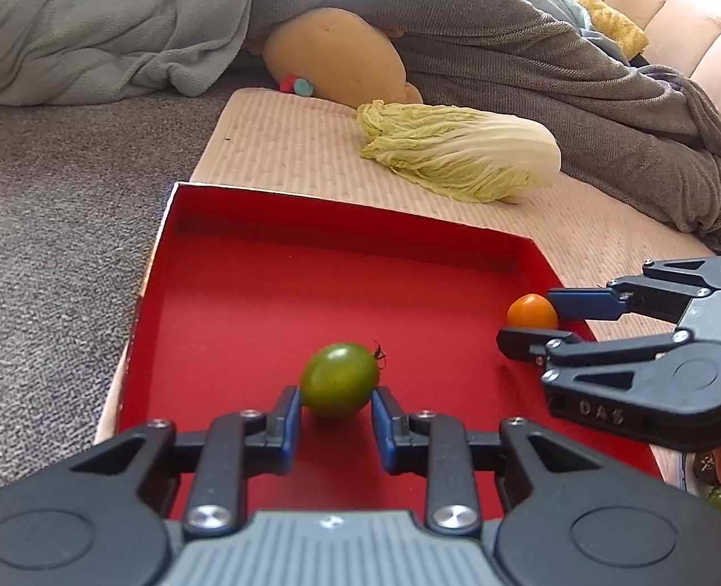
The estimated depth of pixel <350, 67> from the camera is 16.6 inches.
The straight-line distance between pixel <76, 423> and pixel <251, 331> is 3.6 inches.
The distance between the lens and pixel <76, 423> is 5.2 inches.
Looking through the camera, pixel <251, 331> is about 7.6 inches away.
